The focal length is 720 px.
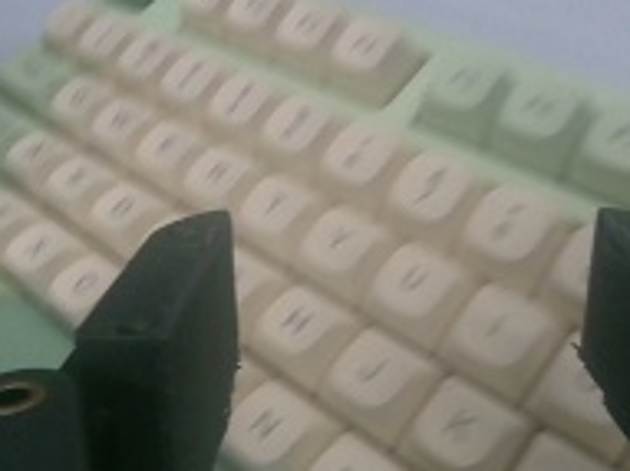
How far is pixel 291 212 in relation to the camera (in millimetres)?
154

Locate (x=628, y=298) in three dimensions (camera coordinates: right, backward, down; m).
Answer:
(0.038, -0.084, 0.008)

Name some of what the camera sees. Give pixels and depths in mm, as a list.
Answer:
- keyboard [390, 284]: 137 mm

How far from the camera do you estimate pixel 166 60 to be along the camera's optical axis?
194 millimetres

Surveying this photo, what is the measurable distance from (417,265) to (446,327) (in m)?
0.01

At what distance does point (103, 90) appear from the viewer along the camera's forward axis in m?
0.20

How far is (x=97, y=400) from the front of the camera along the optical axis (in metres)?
0.07

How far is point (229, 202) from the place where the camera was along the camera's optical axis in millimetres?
161

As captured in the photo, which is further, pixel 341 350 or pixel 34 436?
pixel 341 350

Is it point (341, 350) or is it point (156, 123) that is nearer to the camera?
point (341, 350)

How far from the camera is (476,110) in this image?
0.15m

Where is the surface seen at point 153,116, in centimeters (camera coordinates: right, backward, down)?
(-4.0, -18.5, -3.0)

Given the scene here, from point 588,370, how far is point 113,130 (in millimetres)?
130

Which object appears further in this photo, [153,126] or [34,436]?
[153,126]

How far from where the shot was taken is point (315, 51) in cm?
17.8

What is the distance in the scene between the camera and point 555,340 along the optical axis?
120 mm

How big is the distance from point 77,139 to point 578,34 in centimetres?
14.9

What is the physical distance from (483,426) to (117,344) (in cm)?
6.8
